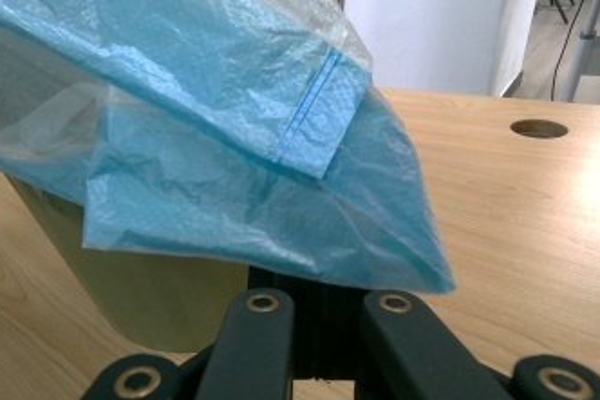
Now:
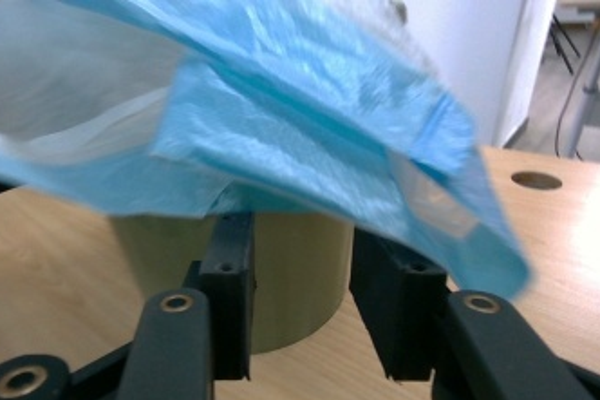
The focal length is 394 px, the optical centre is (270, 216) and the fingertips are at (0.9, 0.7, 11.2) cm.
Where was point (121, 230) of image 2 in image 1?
[38, 214]
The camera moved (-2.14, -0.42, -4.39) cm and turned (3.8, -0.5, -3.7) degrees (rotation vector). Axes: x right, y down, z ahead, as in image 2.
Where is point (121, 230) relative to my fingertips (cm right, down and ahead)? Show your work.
In image 1: (38, 214)
Lens distortion: small
Without the rotation = (38, 214) rotated by (-3.8, 0.5, 3.7) degrees = (42, 225)
Shift in x = 42 − 121 = -79 px
Pixels from centre = 42 − 270 = -228 px
Depth = (focal length × move right − pixels from centre × move ahead) ÷ shift = (394 × (-2.14) − (-228) × (-4.39)) ÷ (-79) = (-843.16 − 1000.92) ÷ (-79) = -1844.08 ÷ (-79) = 23.3 cm
Right of the camera = (x − centre x) × depth ÷ focal length = (121 − 270) × 23.3 ÷ 394 = -8.8 cm
Down from the camera = (y − centre y) × depth ÷ focal length = (230 − 216) × 23.3 ÷ 394 = 0.8 cm
Offset = (right, down, depth) − fingertips = (-8.8, 0.8, 23.3) − (0.9, 0.7, 11.2) = (-9.7, 0.1, 12.1) cm
If I closed now, would that point be between the fingertips? no
